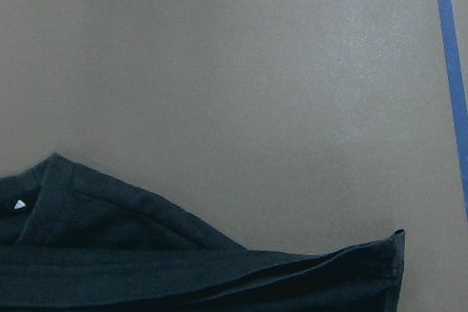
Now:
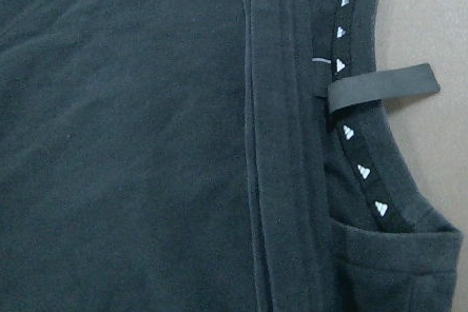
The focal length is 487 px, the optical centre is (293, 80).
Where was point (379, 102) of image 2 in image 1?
out of view
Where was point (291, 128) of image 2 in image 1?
out of view
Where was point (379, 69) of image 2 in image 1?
out of view
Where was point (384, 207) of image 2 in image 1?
out of view
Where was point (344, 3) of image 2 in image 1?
out of view
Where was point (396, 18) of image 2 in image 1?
out of view
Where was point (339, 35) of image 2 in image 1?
out of view
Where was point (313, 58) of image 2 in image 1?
out of view
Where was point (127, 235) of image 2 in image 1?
out of view
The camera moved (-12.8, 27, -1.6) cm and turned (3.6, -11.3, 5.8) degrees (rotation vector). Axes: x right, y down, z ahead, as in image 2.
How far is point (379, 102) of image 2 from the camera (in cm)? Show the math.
In image 1: out of view, so can't triangulate
Depth ≈ 23.8 cm
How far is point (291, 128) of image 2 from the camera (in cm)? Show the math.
In image 1: out of view, so can't triangulate
Depth ≈ 24.0 cm
